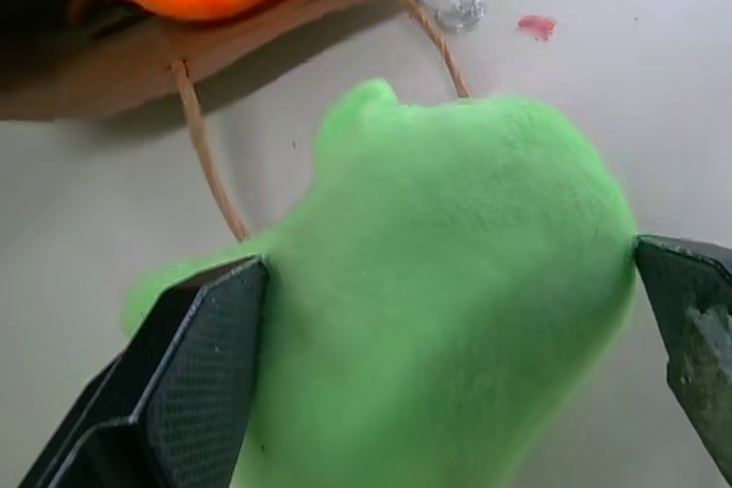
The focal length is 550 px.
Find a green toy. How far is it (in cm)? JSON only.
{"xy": [440, 302], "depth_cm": 8.8}
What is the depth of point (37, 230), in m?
0.174
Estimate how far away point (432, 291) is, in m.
0.089
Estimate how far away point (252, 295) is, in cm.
9.2
